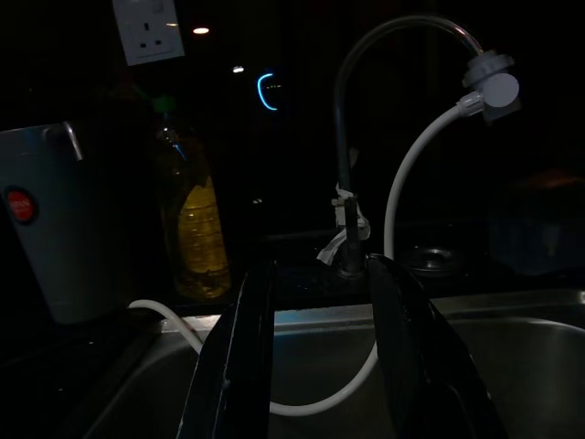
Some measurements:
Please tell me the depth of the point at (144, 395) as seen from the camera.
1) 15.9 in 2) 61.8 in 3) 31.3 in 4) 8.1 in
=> 1
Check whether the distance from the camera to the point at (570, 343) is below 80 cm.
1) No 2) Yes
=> 2
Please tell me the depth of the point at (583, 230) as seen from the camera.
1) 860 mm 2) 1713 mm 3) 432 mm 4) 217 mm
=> 3
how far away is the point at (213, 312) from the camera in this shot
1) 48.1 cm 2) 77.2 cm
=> 1
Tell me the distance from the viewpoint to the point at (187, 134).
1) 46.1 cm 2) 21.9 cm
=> 1
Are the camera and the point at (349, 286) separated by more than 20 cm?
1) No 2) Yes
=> 2
